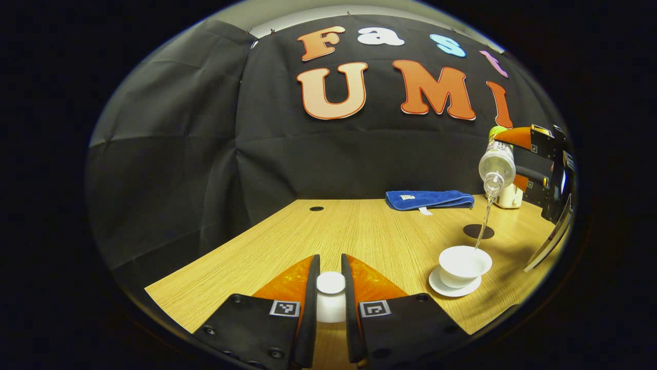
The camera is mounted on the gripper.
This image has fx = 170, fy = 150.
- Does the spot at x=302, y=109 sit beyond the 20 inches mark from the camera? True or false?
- True
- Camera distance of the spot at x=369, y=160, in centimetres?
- 64.7 centimetres
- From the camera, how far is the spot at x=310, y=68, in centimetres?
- 55.2 centimetres
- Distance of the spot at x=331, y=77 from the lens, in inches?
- 22.0 inches
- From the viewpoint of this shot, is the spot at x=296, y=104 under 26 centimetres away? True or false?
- False
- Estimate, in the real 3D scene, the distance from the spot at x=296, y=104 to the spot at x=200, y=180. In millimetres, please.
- 520 millimetres
